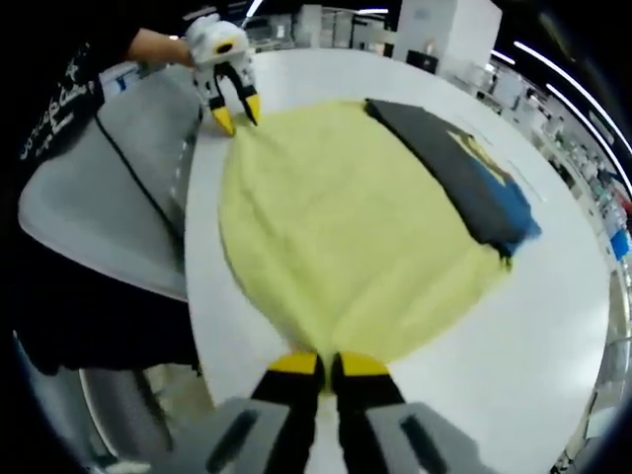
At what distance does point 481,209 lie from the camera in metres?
0.18

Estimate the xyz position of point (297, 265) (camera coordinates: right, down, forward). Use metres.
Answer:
(-0.019, 0.008, 0.140)

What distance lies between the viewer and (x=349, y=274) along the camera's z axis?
0.14 meters

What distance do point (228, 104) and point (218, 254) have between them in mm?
369

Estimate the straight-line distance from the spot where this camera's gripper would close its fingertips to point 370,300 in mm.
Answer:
31

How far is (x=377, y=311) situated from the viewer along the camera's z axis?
126mm

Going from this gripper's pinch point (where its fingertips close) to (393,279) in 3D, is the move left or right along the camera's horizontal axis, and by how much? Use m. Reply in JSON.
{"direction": "right", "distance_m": 0.036}

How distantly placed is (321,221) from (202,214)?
117mm

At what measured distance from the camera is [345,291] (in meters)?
0.13

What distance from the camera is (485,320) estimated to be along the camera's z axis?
0.12 meters

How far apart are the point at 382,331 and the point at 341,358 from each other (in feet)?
0.12

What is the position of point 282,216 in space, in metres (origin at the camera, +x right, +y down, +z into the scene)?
(-0.033, -0.029, 0.160)

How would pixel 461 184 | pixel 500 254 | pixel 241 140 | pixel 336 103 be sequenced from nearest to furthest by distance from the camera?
pixel 500 254
pixel 461 184
pixel 241 140
pixel 336 103

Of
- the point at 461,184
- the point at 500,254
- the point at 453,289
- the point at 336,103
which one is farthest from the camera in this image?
the point at 336,103

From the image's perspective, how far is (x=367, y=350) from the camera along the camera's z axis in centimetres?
11.5

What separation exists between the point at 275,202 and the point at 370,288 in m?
0.10

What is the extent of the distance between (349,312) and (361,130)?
23.0 centimetres

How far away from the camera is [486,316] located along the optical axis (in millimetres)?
125

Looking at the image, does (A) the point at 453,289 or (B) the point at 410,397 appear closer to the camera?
(B) the point at 410,397

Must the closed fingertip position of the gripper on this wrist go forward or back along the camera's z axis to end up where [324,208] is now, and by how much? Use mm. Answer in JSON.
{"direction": "forward", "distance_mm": 40}

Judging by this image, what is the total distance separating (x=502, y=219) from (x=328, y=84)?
0.44 meters

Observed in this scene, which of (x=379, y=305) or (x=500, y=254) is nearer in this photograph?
(x=379, y=305)

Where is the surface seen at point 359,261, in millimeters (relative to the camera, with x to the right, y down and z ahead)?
(25, 6, 145)

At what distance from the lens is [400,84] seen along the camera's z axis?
0.43m

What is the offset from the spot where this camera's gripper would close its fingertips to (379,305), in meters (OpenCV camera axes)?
(0.024, -0.022, 0.001)

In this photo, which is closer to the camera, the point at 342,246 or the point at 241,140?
the point at 342,246

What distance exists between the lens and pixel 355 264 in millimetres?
144
